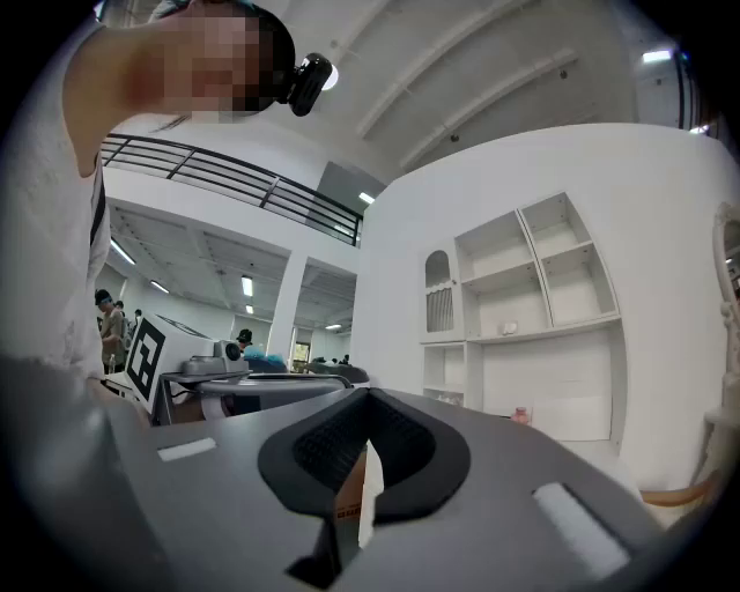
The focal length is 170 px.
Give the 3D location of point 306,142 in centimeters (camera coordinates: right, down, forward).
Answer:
(-126.8, -308.3, 270.5)

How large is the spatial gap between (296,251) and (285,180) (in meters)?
1.406

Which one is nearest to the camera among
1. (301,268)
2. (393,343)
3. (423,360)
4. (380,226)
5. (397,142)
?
(423,360)

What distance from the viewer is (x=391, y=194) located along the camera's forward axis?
7.866ft

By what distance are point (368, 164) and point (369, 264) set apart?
2.464 metres

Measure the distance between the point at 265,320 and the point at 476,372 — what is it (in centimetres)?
611.3

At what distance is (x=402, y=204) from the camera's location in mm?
2066

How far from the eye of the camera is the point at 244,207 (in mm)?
1778

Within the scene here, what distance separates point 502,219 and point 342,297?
3373mm

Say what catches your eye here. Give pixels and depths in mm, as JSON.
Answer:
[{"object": "pack", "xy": [507, 328], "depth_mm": 648}]

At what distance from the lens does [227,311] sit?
16.109 feet

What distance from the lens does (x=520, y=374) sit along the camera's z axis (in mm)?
707

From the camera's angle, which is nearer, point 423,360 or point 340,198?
point 423,360

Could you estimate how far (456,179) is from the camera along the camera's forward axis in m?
1.419

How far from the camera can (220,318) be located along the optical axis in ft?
15.507

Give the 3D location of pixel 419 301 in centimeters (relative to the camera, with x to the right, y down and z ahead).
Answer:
(31.9, 2.7, 112.5)

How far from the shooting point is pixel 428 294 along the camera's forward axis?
1.073m

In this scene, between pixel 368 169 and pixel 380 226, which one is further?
pixel 368 169
